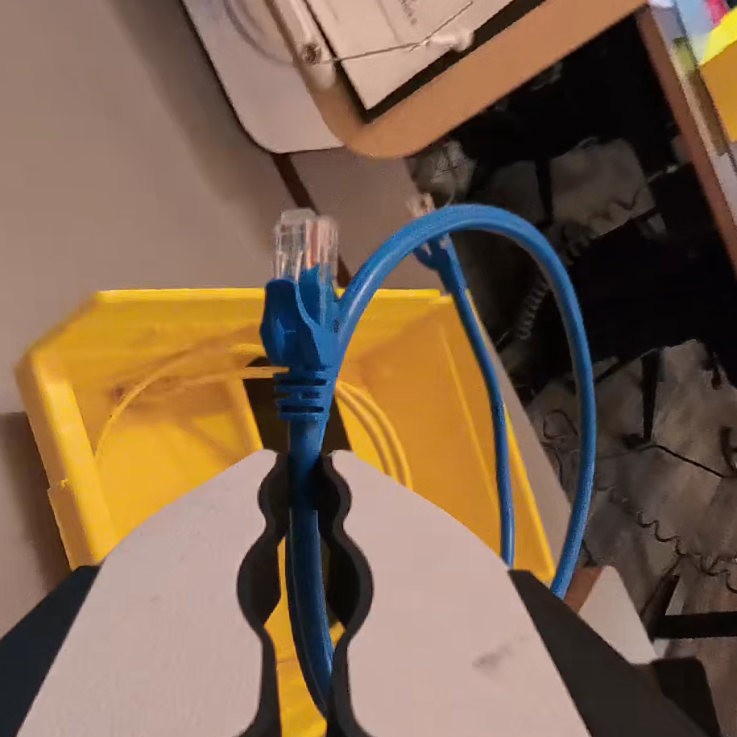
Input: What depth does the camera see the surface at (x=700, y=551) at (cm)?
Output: About 280.5 cm from the camera.
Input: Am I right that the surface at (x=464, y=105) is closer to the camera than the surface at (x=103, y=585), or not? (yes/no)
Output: no
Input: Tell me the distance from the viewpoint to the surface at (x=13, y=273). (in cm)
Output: 35.4 cm, roughly.
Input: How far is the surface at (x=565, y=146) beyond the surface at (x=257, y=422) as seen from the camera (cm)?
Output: It's 156.4 cm deeper.
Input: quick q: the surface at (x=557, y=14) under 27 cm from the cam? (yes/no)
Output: no
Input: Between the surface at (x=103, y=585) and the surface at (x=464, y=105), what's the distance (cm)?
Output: It's about 42.0 cm.
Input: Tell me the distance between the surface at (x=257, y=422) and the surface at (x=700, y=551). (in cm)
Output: Roughly 290.2 cm in a straight line.
